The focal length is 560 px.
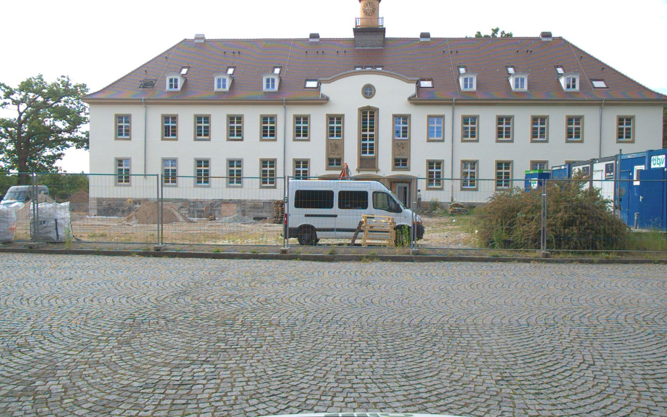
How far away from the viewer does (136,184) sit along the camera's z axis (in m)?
50.4

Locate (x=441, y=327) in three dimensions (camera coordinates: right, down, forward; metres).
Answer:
(1.22, 1.38, 6.64)

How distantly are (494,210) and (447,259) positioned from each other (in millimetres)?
3982

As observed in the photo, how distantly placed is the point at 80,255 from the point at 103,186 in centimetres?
3831

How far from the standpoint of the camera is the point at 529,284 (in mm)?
9908

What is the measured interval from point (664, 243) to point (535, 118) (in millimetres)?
33737

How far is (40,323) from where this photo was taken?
668 centimetres

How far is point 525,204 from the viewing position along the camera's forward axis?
17.8 metres

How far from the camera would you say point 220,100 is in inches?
1946

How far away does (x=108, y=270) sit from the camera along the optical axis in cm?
1158

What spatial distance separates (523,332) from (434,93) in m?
44.6

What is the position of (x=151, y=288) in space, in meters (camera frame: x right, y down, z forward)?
(-3.09, 1.30, 9.22)

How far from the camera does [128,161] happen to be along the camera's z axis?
167 feet

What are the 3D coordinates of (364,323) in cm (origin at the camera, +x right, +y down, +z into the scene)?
(32, 140, 697)

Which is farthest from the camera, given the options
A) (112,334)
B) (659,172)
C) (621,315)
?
(659,172)

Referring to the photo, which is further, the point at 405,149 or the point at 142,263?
the point at 405,149

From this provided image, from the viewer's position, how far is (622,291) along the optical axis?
367 inches

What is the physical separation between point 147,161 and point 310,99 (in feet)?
51.1

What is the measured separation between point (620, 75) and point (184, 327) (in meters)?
53.0

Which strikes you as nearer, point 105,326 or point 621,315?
point 105,326

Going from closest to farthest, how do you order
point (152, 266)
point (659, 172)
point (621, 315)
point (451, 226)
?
point (621, 315), point (152, 266), point (659, 172), point (451, 226)

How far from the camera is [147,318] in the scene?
279 inches

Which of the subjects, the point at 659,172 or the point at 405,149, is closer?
the point at 659,172
